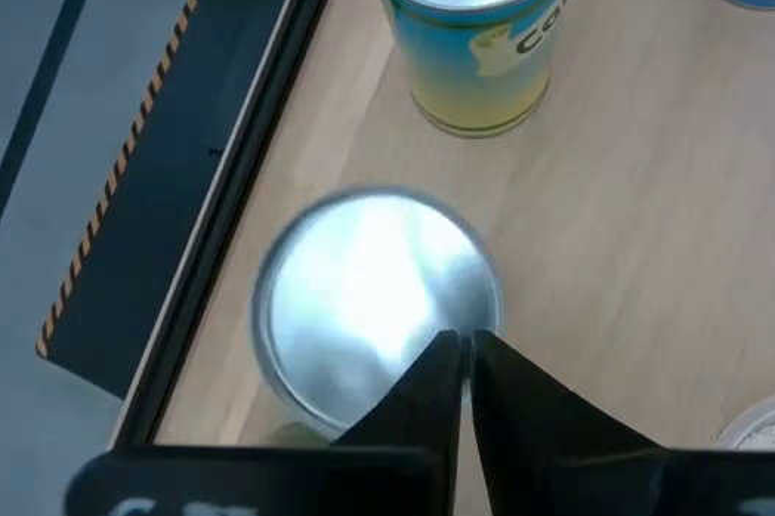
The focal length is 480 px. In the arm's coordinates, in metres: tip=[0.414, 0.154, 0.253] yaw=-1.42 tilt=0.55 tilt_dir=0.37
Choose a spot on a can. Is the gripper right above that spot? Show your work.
Can: at (474, 37)
Going straight down, the gripper lands at: (473, 351)
Gap right in the image ≈ 0.004 m
Gap up in the image ≈ 0.094 m
Image right, in the arm's axes = (cos(yaw), sin(yaw)) = (cos(-1.42), sin(-1.42)) = (0.150, -0.989)
Image up, in the arm's axes = (-sin(yaw), cos(yaw)) = (0.989, 0.150)
Move = gap right × image right + gap up × image up = 0.004 × (0.150, -0.989) + 0.094 × (0.989, 0.150) = (0.094, 0.010) m
Target = tip + move = (0.414, 0.154) + (0.094, 0.010) = (0.508, 0.164) m
Length of the move = √(0.094² + 0.010²) = 0.095 m
Lined up (within 0.02 m)? 0.095 ≥ 0.02, so no
